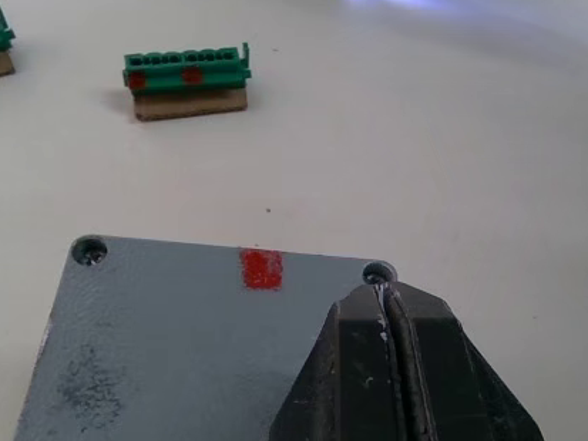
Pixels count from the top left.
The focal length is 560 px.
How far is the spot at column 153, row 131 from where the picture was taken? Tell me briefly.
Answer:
Somewhere near 0.226 meters.
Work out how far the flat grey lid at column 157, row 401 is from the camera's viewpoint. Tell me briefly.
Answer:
It's roughly 0.113 meters from the lens.
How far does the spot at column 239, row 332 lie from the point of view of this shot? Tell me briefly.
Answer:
Looks like 0.122 meters.
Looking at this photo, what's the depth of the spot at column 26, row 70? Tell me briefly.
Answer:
It's 0.237 meters away.
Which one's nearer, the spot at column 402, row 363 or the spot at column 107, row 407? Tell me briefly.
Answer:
The closer one is the spot at column 402, row 363.
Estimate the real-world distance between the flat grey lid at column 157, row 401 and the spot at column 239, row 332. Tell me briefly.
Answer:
approx 0.022 meters
